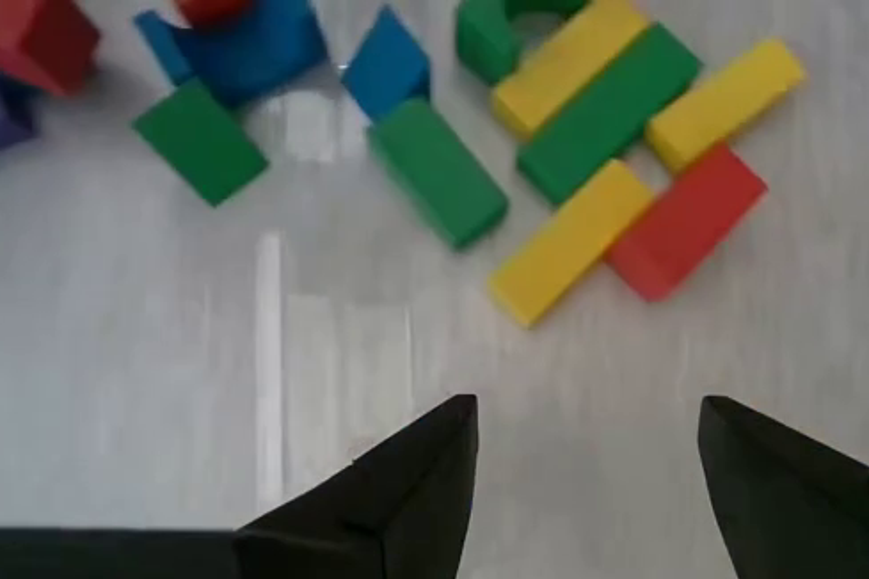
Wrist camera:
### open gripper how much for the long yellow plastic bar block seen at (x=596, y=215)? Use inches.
Best guess: 1.0 inches.

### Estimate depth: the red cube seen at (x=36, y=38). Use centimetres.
I'd say 19.6 centimetres.

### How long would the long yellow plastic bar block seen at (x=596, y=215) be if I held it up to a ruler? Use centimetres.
Maybe 7.7 centimetres.

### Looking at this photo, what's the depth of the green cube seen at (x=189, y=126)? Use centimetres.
Depth: 21.5 centimetres.

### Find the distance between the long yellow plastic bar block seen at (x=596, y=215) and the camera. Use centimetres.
Estimated at 23.3 centimetres.

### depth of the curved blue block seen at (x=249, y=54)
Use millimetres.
It's 235 millimetres away.

